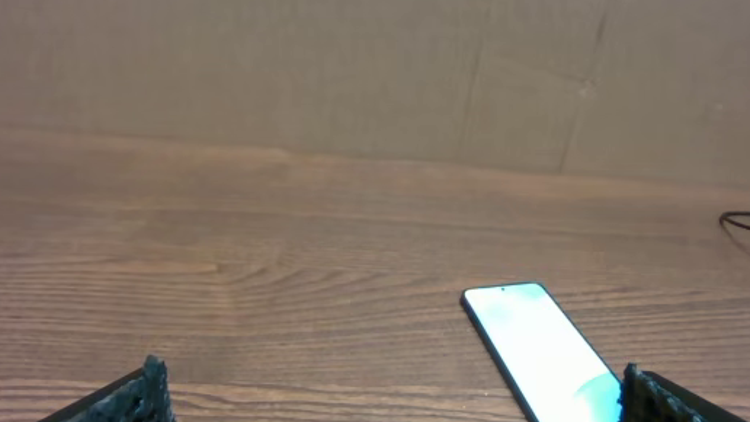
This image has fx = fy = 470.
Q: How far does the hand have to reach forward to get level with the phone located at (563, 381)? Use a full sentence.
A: The phone located at (563, 381) lies ahead of the gripper tips, along the gripper axis, by 16.5 centimetres.
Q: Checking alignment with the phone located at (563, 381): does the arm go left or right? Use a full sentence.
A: In this image, the phone located at (563, 381) sits on the gripper's right.
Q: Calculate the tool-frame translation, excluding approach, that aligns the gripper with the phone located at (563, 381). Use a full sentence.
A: To line the gripper up with the phone located at (563, 381) in its own frame, it should move 11.1 centimetres right and 16.1 centimetres down.
